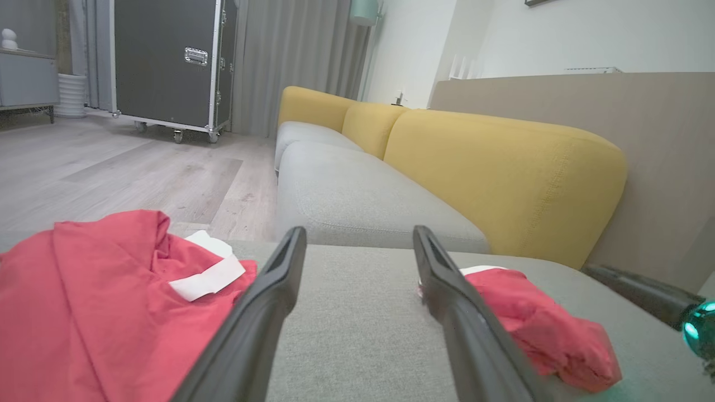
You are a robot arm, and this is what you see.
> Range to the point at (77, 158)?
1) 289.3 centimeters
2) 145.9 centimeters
2
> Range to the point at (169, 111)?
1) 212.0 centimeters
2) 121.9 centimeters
1
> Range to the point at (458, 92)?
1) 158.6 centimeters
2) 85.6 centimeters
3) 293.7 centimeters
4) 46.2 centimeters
1
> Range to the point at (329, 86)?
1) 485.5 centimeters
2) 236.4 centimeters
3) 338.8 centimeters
3
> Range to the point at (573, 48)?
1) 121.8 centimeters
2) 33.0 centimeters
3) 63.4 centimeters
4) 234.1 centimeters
1
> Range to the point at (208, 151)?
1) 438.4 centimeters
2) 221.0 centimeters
2
